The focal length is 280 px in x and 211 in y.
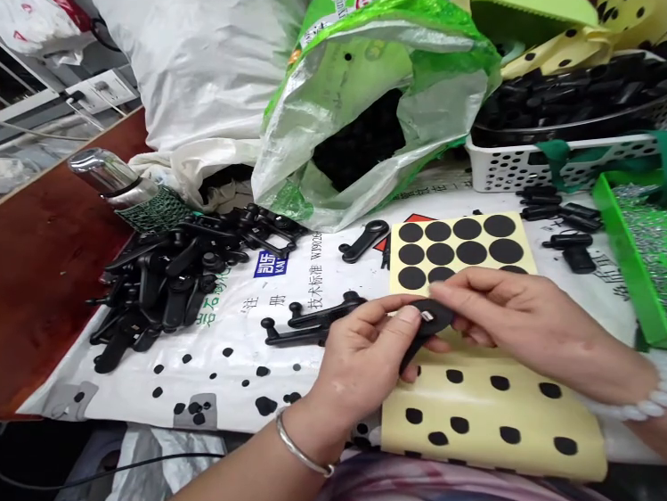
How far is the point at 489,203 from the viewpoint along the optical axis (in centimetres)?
39.2

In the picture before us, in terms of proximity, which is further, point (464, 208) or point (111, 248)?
point (111, 248)

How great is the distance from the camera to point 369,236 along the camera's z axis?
39.3cm

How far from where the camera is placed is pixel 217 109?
0.439 m

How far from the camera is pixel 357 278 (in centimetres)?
35.6

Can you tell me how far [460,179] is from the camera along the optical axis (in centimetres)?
44.6

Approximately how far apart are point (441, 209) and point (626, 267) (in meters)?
0.195

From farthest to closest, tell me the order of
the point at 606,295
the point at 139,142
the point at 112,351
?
1. the point at 139,142
2. the point at 112,351
3. the point at 606,295

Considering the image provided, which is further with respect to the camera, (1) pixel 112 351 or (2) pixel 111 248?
(2) pixel 111 248

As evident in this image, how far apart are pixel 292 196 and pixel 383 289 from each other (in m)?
0.204

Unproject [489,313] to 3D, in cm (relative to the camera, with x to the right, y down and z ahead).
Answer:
(9.6, 5.2, 18.6)

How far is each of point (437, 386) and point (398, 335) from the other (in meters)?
0.098

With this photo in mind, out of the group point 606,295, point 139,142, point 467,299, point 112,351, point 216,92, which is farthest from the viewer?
point 139,142

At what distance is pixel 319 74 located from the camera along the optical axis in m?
0.265

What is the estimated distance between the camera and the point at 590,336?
0.539ft

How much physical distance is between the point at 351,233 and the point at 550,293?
266 mm

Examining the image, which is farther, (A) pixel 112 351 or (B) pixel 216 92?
(B) pixel 216 92

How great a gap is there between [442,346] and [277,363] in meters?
0.176

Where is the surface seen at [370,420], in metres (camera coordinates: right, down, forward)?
(0.030, 0.190, 0.241)

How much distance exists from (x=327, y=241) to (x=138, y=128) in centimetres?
52.0

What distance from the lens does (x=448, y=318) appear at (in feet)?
0.682

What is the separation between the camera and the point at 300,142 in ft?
0.943

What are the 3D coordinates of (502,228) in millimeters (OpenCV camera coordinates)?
(190, -34, 338)
